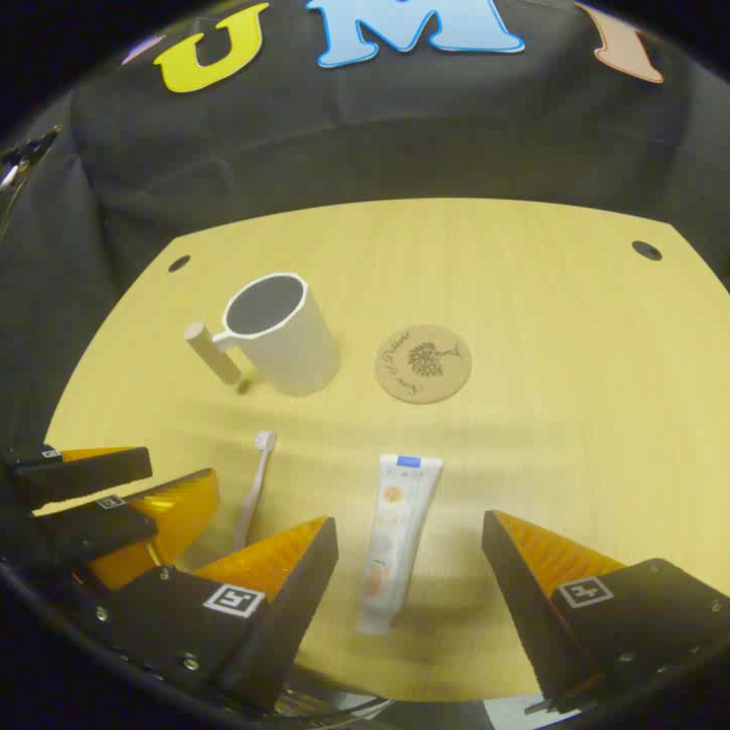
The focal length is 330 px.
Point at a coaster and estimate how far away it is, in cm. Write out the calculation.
Pixel: (424, 356)
Endpoints: (374, 364), (470, 364)
Size in pixels = 470 - 374 = 96 px
Real size ~ 7.9 cm
Distance = focal length * real size / size in pixels = 330 * 7.9 / 96 = 27.2 cm
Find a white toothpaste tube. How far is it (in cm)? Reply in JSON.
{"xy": [410, 472], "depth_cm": 21.3}
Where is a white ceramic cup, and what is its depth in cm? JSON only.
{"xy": [293, 338], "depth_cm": 21.1}
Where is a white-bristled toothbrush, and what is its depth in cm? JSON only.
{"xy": [266, 439], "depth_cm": 24.2}
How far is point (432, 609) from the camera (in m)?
0.172
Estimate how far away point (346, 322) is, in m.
0.316
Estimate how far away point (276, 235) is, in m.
0.460
